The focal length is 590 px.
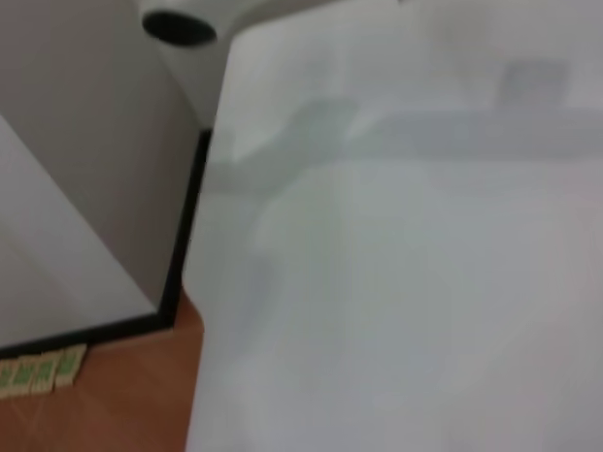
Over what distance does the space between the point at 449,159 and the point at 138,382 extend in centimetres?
107.7

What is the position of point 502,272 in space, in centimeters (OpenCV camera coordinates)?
(11.0, 2.5, 32.2)

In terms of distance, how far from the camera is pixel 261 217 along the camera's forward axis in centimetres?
42.0

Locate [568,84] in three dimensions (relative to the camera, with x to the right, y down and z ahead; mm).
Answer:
(188, -100, 417)

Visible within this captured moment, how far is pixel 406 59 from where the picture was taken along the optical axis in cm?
50.9

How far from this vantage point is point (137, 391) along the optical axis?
1280mm

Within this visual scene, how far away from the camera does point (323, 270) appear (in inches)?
14.34

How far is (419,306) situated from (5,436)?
1292 mm

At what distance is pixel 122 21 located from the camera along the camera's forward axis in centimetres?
135.9

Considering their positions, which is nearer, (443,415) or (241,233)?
(443,415)

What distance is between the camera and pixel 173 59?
1.542 metres

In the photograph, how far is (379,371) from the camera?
303 millimetres

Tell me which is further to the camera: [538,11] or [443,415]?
[538,11]

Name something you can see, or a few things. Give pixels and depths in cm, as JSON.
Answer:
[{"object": "white table", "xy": [396, 283], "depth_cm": 33.9}]

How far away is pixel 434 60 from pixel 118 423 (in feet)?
3.435

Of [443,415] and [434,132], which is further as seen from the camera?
[434,132]

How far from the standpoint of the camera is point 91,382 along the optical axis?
1.340 metres

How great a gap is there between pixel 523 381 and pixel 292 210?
0.643ft
